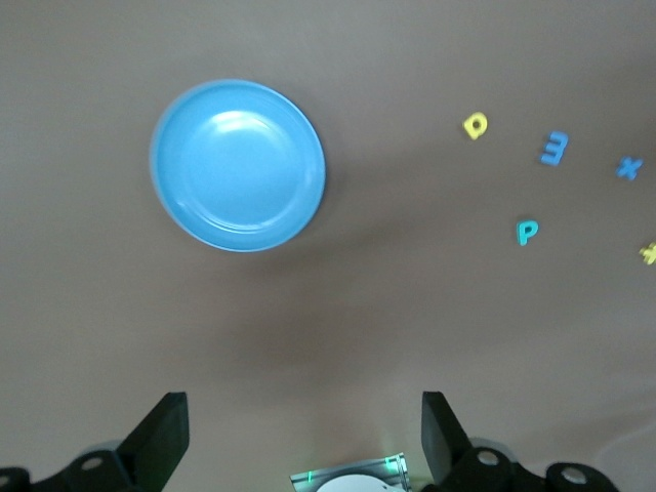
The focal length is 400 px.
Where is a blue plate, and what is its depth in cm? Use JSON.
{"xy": [238, 165], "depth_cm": 47.4}
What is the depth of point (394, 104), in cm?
46.4
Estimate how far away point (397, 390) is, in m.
0.60
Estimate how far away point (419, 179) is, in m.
0.50
